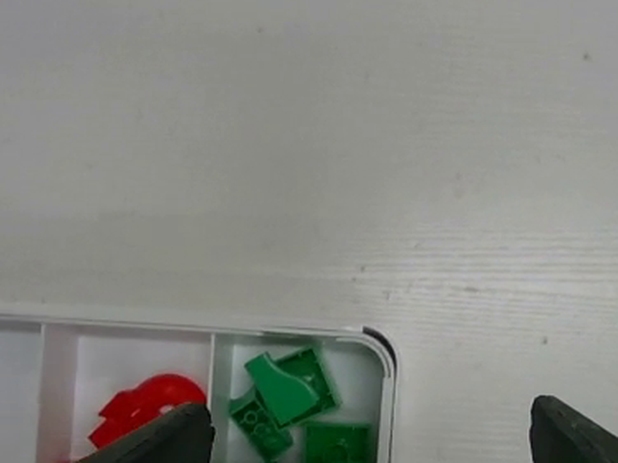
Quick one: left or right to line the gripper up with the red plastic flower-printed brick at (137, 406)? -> left
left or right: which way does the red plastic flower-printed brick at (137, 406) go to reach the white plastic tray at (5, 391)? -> left
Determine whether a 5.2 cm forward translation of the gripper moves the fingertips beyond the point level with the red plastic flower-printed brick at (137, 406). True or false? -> False
